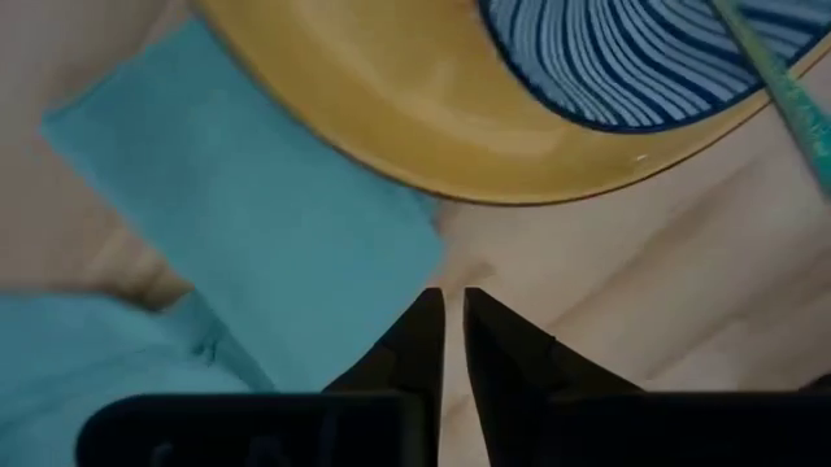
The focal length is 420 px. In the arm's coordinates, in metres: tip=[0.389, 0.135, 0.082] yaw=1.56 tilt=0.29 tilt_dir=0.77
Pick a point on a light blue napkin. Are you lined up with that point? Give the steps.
Light blue napkin: pixel (260, 222)
Going straight down, the gripper lands at: (406, 190)
Gap right in the picture: about -0.059 m
Gap up in the picture: about -0.008 m
Picture right, in the arm's axes = (cos(yaw), sin(yaw)) = (cos(1.56), sin(1.56)) = (0.011, 1.000)
Picture up, in the arm's axes = (-sin(yaw), cos(yaw)) = (-1.000, 0.011)
Move = gap right * picture right + gap up * picture up = -0.059 * (0.011, 1.000) + (-0.008) * (-1.000, 0.011) = (0.007, -0.059) m
New position = tip + move = (0.389, 0.135) + (0.007, -0.059) = (0.396, 0.076) m
Length of the move = sqrt(0.007^2 + (-0.059)^2) = 0.059 m
Lined up (within 0.02 m)? 0.059 >= 0.02, so no
